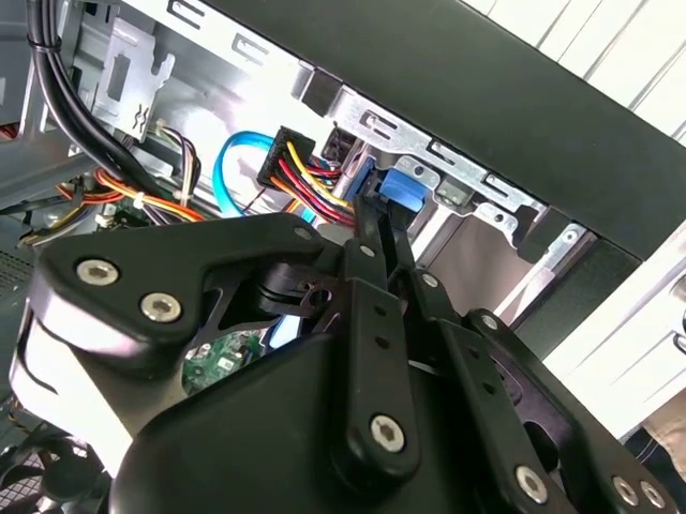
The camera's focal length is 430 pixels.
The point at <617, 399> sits 390mm from the camera.
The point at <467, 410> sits 78mm from the camera.
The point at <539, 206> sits 147mm from the camera.
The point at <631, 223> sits 141mm from the camera.
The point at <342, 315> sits 93mm from the camera.
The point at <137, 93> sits 250mm from the camera.
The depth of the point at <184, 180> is 266mm.
